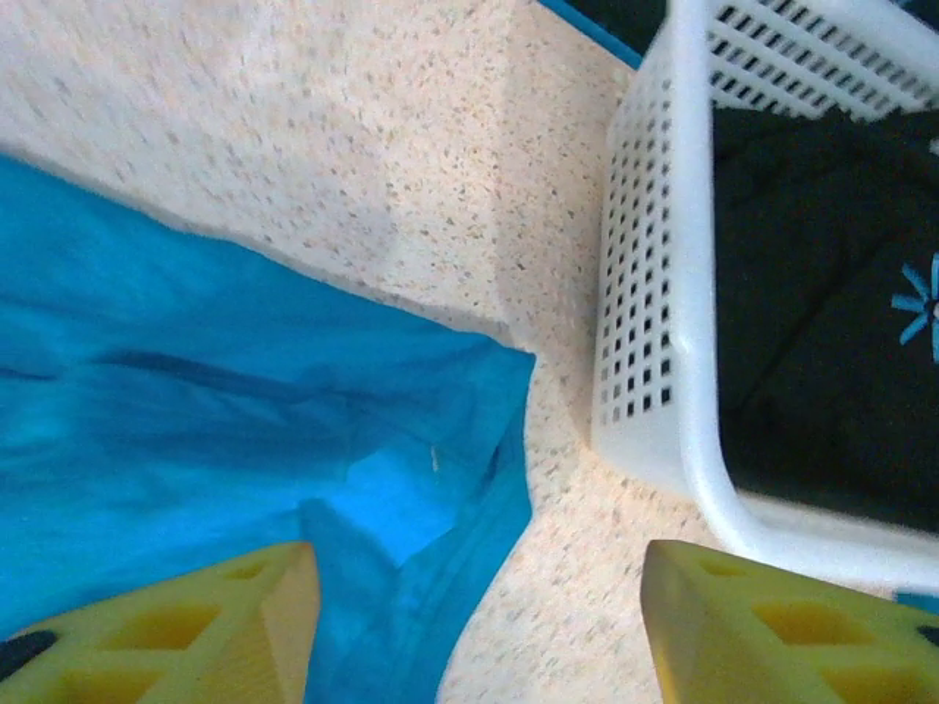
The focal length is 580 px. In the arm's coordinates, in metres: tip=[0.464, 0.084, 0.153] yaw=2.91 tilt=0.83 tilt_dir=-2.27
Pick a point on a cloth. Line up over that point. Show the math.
Cloth: pixel (826, 204)
Where the gripper would land: (315, 539)
Offset right in the image ≈ 0.235 m
Offset up in the image ≈ 0.161 m
Image right, in the arm's axes = (cos(yaw), sin(yaw)) = (cos(2.91), sin(2.91)) = (-0.973, 0.230)
Image up, in the arm's axes = (-sin(yaw), cos(yaw)) = (-0.230, -0.973)
Move = offset right * image right + offset up * image up = 0.235 * (-0.973, 0.230) + 0.161 * (-0.230, -0.973) = (-0.266, -0.103) m
Goal = tip + move = (0.464, 0.084) + (-0.266, -0.103) = (0.198, -0.019) m
Length of the move = sqrt((-0.266)^2 + (-0.103)^2) = 0.285 m
Lined up to begin with (within 0.02 m)? 0.285 >= 0.02, so no
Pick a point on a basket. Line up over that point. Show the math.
Basket: pixel (807, 57)
Where the gripper would land: (315, 539)
Offset right in the image ≈ 0.213 m
Offset up in the image ≈ 0.230 m
Image right, in the arm's axes = (cos(yaw), sin(yaw)) = (cos(2.91), sin(2.91)) = (-0.973, 0.230)
Image up, in the arm's axes = (-sin(yaw), cos(yaw)) = (-0.230, -0.973)
Move = offset right * image right + offset up * image up = 0.213 * (-0.973, 0.230) + 0.230 * (-0.230, -0.973) = (-0.260, -0.175) m
Goal = tip + move = (0.464, 0.084) + (-0.260, -0.175) = (0.204, -0.091) m
Length of the move = sqrt((-0.260)^2 + (-0.175)^2) = 0.313 m
Lined up to begin with (within 0.02 m)? 0.313 >= 0.02, so no
